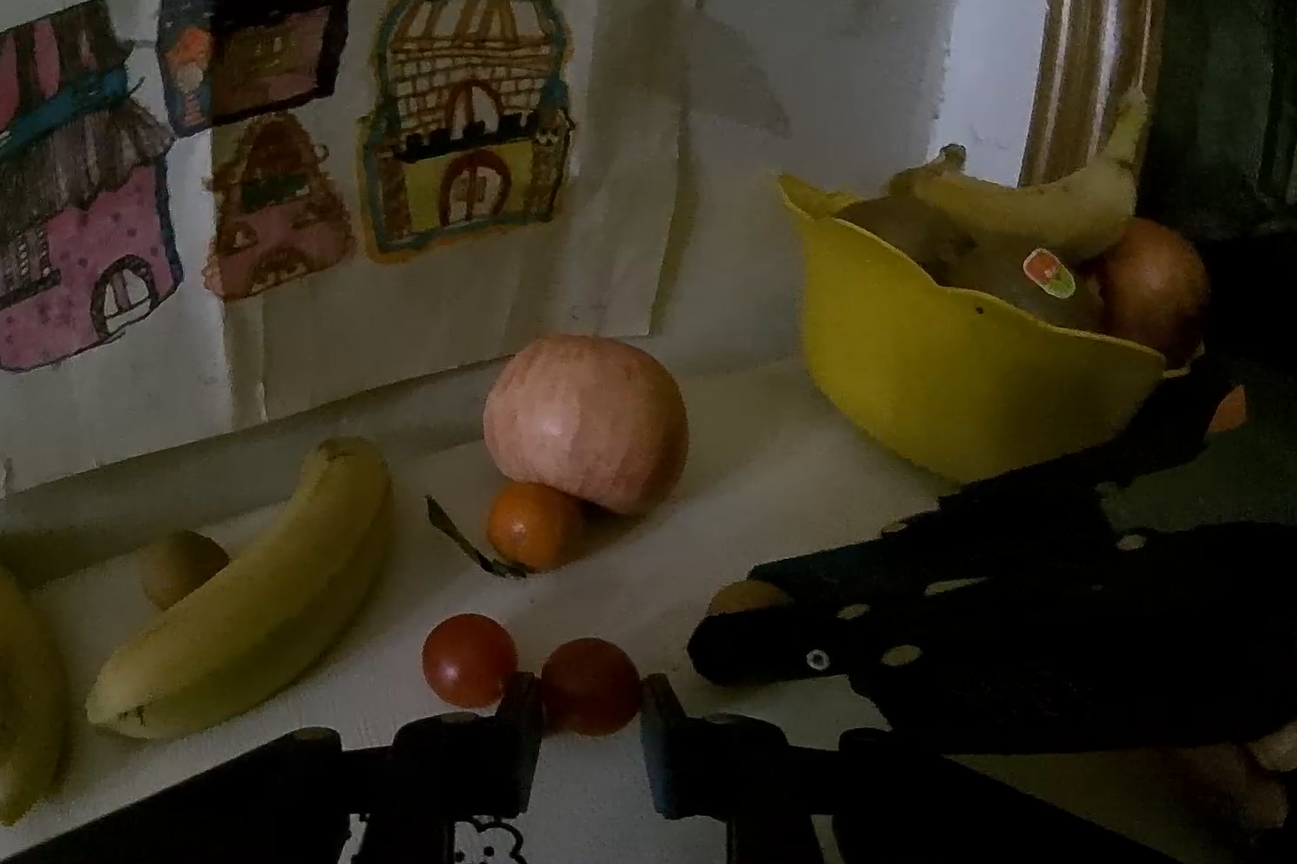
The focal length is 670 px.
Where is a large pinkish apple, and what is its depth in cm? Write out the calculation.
Position in the image: (586, 422)
Opposite edges: (493, 386), (687, 451)
Apparent span = √((687 − 493)² + (451 − 386)²) = 205 px
True span ≈ 6.6 cm
Distance = focal length × true span / apparent span = 670 × 6.6 / 205 = 21.6 cm
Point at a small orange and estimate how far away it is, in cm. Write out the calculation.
Position in the image: (535, 525)
Opposite edges: (490, 508), (581, 546)
Apparent span = √((581 − 490)² + (546 − 508)²) = 99 px
True span ≈ 3.0 cm
Distance = focal length × true span / apparent span = 670 × 3.0 / 99 = 20.3 cm
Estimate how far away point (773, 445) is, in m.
0.284
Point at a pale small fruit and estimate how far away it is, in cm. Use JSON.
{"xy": [183, 564], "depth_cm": 17.4}
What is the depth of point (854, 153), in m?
0.313
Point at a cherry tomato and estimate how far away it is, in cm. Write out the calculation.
Position in the image: (590, 686)
Opposite edges: (590, 638), (590, 735)
Apparent span = 735 − 638 = 97 px
True span ≈ 2.4 cm
Distance = focal length × true span / apparent span = 670 × 2.4 / 97 = 16.6 cm
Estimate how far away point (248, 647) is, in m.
0.153
